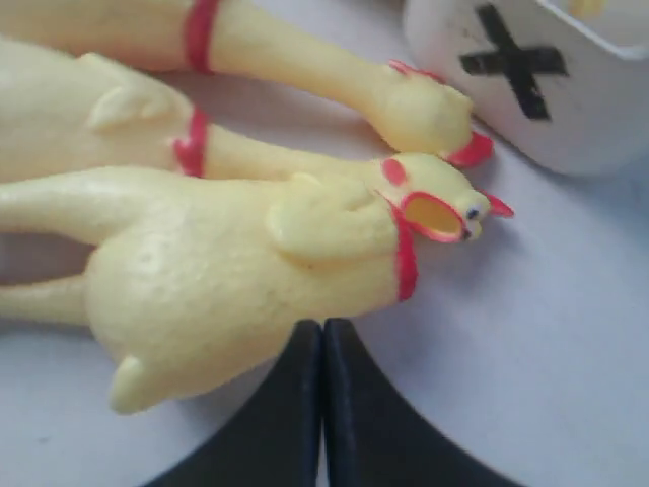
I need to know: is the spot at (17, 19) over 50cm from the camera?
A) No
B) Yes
A

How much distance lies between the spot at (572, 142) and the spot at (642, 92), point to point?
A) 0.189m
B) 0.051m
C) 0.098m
B

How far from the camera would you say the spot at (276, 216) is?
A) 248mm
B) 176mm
B

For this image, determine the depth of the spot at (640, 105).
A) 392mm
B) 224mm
B

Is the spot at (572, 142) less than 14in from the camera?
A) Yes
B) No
A

